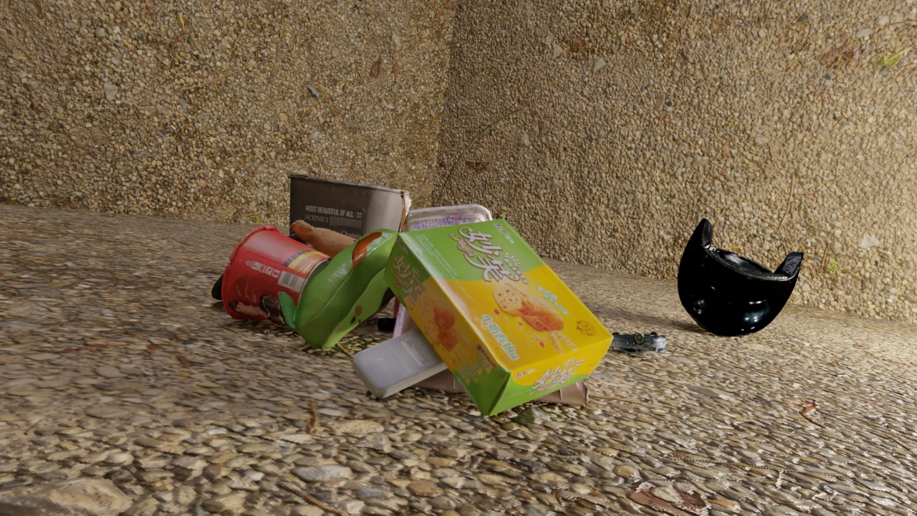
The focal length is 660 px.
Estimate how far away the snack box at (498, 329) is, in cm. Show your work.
Opposite edges: (434, 229), (559, 390)
True size ≈ 22.0 cm
Apparent size = √((559 - 434)² + (390 - 229)²) = 204 px
Distance from the camera = focal length · true size / apparent size = 660 · 22.0 / 204 = 71.2 cm
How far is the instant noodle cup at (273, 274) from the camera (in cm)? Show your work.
Opposite edges: (283, 233), (234, 319)
True size ≈ 13.4 cm
Apparent size = √((283 - 234)² + (319 - 233)²) = 99 px
Distance from the camera = focal length · true size / apparent size = 660 · 13.4 / 99 = 89.3 cm
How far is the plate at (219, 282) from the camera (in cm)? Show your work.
Opposite edges: (212, 296), (300, 238)
True size ≈ 16.5 cm
Apparent size = √((300 - 212)² + (296 - 238)²) = 105 px
Distance from the camera = focal length · true size / apparent size = 660 · 16.5 / 105 = 103.7 cm
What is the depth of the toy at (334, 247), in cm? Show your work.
Opposite edges: (298, 219), (390, 299)
True size ≈ 18.5 cm
Apparent size = √((390 - 298)² + (299 - 219)²) = 122 px
Distance from the camera = focal length · true size / apparent size = 660 · 18.5 / 122 = 100.1 cm
